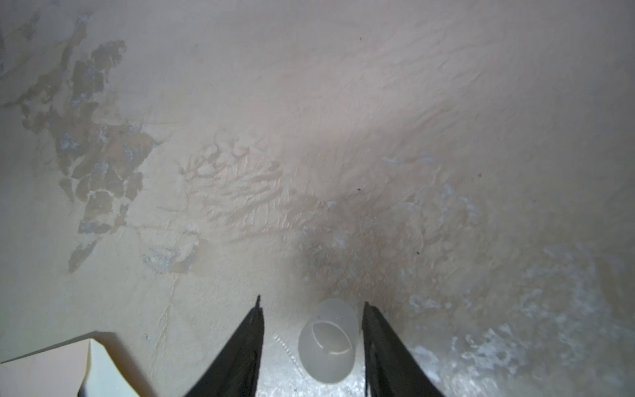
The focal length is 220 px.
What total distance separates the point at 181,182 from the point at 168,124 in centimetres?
4.2

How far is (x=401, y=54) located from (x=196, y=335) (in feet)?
0.64

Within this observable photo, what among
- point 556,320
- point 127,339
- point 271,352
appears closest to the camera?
point 556,320

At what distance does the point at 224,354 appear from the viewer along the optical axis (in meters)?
0.07

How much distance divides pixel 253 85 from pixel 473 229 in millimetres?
146

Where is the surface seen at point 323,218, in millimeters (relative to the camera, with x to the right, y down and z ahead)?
(5, 12, 125)

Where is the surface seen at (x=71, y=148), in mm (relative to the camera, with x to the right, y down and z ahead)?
(-198, -36, 182)

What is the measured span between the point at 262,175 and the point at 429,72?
0.11m

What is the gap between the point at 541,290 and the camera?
0.320ft

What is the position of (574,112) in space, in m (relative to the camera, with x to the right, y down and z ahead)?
(0.118, -0.035, 0.101)

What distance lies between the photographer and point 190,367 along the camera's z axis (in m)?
0.14

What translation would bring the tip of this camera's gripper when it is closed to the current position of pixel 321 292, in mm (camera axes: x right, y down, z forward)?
(5, -1, 27)

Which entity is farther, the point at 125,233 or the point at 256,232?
the point at 125,233

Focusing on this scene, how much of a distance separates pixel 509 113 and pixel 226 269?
170 mm

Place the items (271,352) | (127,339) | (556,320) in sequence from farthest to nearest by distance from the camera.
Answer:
1. (127,339)
2. (271,352)
3. (556,320)

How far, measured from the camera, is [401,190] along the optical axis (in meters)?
0.12

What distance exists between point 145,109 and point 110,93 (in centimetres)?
4.0

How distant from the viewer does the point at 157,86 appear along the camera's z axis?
0.541ft

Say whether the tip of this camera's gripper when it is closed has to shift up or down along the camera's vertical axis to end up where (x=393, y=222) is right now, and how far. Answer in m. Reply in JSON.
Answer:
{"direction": "up", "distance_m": 0.038}

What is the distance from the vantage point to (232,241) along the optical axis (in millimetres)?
137

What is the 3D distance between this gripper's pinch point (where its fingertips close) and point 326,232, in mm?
44

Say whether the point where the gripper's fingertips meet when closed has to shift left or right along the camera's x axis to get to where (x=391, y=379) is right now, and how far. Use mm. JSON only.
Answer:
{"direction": "right", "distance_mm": 24}

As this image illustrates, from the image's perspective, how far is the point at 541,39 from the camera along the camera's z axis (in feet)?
0.35

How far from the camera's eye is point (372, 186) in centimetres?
12.0

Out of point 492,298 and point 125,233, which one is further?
point 125,233

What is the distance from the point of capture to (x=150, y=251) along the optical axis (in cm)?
15.2
